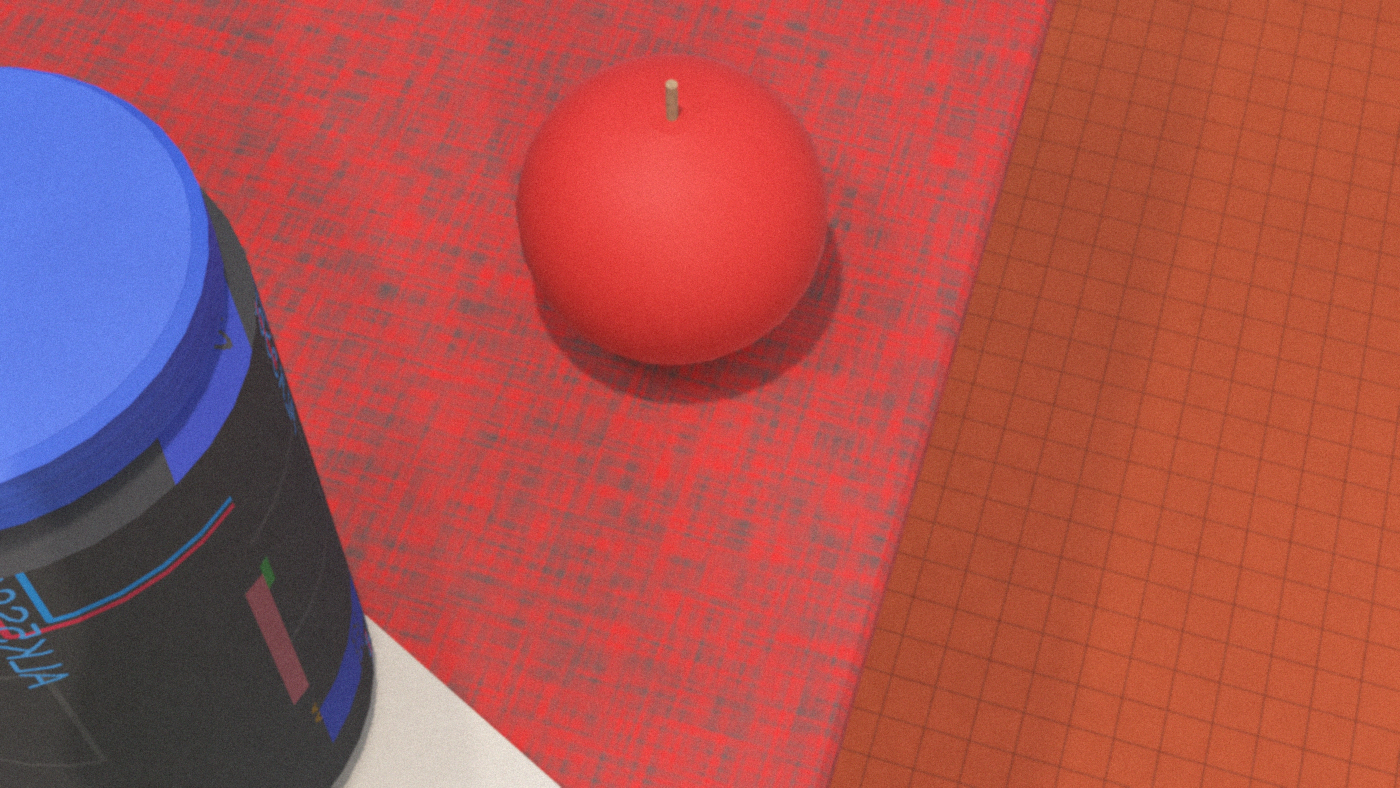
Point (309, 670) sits 34.5 centimetres from the camera.
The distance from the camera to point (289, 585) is 32.2 centimetres.
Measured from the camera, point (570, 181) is 40.0 centimetres away.
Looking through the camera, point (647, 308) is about 40.2 centimetres away.
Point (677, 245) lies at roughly 39.4 centimetres from the camera.
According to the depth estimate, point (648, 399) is 43.8 centimetres from the camera.
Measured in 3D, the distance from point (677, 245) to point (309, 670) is 11.5 centimetres.
